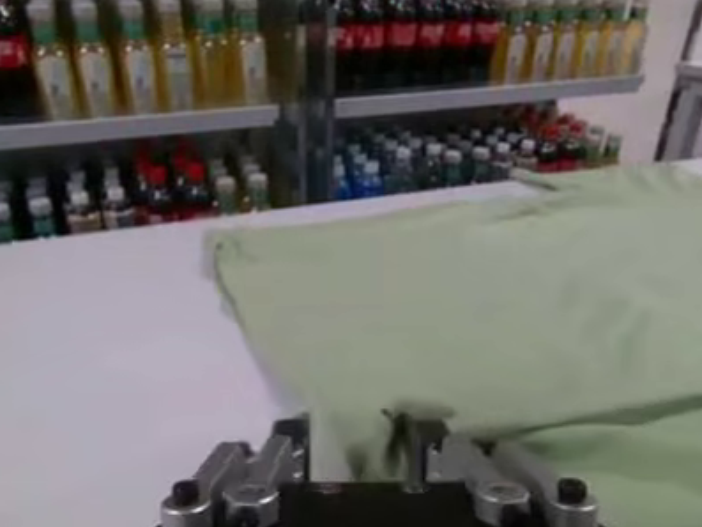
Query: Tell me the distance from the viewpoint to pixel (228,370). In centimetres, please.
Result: 31.8 centimetres
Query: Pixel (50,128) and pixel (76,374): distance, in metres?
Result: 0.853 metres
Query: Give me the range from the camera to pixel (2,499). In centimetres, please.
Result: 23.3 centimetres
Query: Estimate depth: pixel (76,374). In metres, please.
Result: 0.308 metres
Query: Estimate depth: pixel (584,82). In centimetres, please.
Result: 146.2 centimetres
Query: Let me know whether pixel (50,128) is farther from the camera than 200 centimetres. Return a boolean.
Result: false
